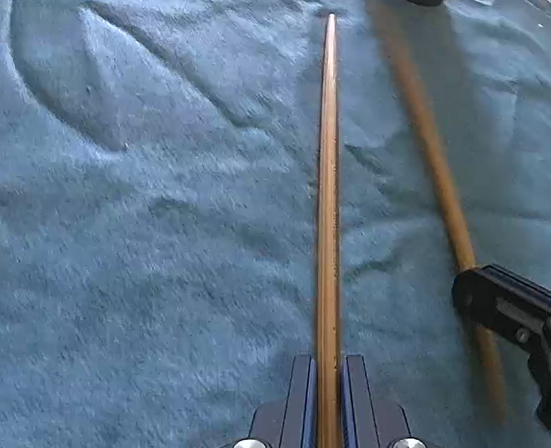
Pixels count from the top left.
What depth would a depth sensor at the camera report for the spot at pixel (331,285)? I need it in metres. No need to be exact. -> 0.14m
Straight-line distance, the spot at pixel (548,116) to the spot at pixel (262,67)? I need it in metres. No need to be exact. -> 0.22m
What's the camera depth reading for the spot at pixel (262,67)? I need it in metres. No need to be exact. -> 0.18m
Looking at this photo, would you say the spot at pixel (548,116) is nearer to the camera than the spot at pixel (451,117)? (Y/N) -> N
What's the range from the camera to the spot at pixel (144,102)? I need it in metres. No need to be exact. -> 0.15m
